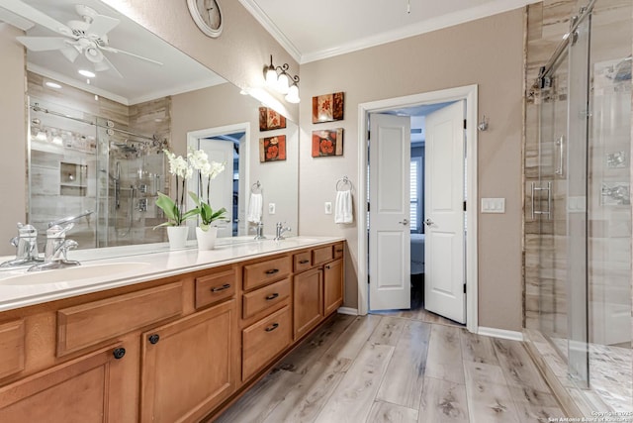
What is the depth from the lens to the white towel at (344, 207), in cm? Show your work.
Opposite edges: (342, 190), (343, 223)
Actual size across the line of sight ≈ 33.1 cm
Size in pixels = √((343 − 342)² + (223 − 190)²) = 33 px
Focal length ≈ 290 px
Depth = focal length × actual size / size in pixels = 290 × 33.1 / 33 = 290.9 cm
